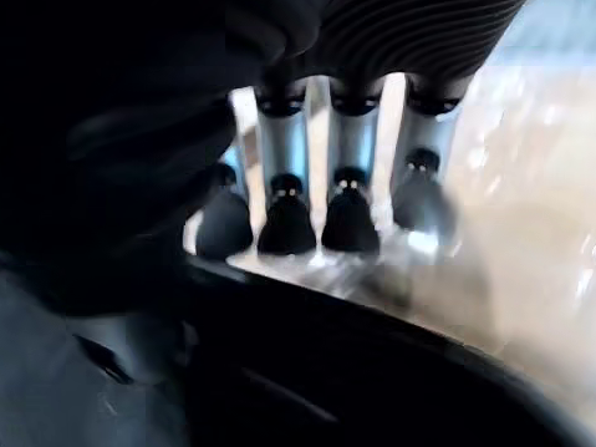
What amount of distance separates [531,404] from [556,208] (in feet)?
0.322

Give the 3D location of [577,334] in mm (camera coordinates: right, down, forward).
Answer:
(91, 36, 123)

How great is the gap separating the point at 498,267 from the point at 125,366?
11.8cm

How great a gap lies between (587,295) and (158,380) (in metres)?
0.132

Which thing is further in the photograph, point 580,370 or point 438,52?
point 580,370

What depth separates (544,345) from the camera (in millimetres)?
119

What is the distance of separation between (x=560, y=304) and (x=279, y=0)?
0.418 feet

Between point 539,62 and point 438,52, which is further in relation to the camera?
point 539,62

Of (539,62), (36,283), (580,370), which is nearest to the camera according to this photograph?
(36,283)

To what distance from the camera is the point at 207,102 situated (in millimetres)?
62

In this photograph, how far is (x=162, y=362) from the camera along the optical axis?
0.257 feet

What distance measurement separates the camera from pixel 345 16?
0.206 feet

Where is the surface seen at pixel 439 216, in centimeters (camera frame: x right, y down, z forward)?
(4.2, -0.2, 11.1)

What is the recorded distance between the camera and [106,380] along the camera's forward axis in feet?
0.426

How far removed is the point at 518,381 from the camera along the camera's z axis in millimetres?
68

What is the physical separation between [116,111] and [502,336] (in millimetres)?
125

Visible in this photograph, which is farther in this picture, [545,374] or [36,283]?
[545,374]

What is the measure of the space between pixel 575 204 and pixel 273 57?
0.129m

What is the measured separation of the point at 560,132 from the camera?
6.25 inches

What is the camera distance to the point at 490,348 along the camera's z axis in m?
0.119

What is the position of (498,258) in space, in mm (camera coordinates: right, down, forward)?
(70, 12, 132)

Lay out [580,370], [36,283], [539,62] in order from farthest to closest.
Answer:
1. [539,62]
2. [580,370]
3. [36,283]

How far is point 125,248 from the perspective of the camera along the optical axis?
0.063 m
